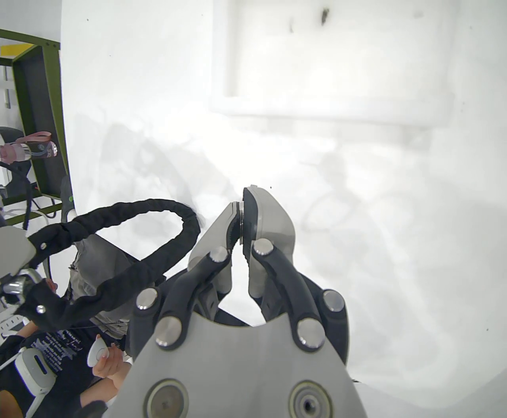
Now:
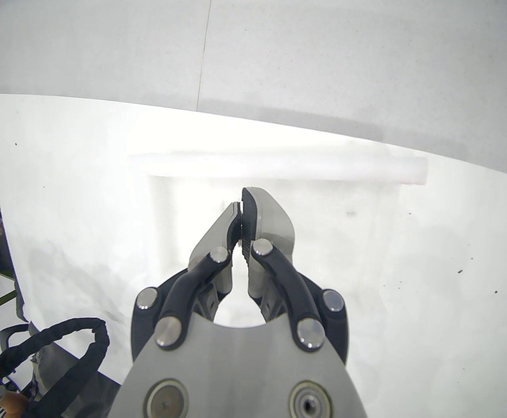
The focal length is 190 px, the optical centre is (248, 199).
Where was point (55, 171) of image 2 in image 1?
[125, 35]
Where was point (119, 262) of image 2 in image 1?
[175, 122]
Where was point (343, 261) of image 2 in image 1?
[406, 70]
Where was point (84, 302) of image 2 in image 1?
[134, 176]
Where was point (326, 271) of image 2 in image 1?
[388, 86]
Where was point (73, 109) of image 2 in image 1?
out of view
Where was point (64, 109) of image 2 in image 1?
out of view
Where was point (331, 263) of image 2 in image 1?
[394, 75]
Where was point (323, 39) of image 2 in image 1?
out of view
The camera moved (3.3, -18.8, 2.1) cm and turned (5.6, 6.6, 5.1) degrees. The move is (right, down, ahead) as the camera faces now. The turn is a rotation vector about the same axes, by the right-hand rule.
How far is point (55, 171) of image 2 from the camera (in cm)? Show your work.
Same point in image 1: (125, 35)
Lens distortion: too large to triangulate
Depth by eye ≈ 28.2 cm
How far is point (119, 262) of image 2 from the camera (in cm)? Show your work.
Same point in image 1: (175, 122)
Lens distortion: small
Corrected for the turn = (175, 122) rotated by (-5.6, -6.6, -5.1) degrees = (146, 147)
Disparity in y = 147 − 262 = -115 px
Pixels from centre = 147 − 199 = -52 px
Depth = (focal length × move down − pixels from centre × move ahead) ÷ disparity = (190 × (-18.8) − (-52) × 2.1) ÷ (-115) = (-3572 − (-109.2)) ÷ (-115) = -3462.8 ÷ (-115) = 30.1 cm
